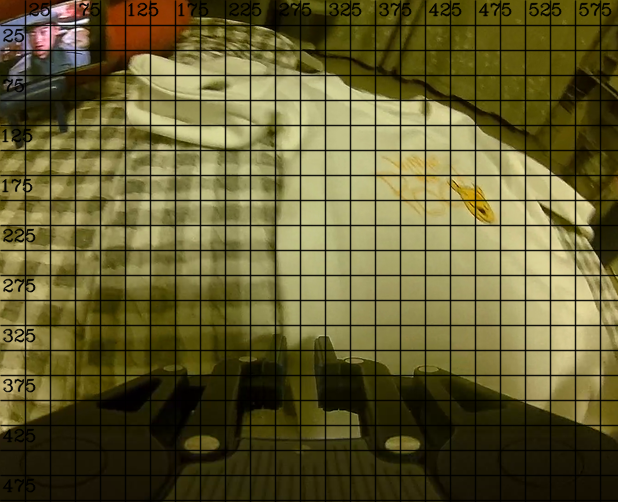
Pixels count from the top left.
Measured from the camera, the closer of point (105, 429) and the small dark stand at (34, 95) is point (105, 429).
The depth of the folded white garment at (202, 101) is 0.24 m.
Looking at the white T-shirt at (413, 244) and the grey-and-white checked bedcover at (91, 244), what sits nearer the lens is the grey-and-white checked bedcover.
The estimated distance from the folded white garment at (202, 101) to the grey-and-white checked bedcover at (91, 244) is 0.13 m.
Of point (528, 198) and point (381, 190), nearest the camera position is point (381, 190).
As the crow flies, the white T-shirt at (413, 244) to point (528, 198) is 0.23 m.
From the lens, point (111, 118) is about 0.28 m away.
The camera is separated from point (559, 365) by 0.22 m.
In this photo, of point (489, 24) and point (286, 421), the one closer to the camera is point (286, 421).
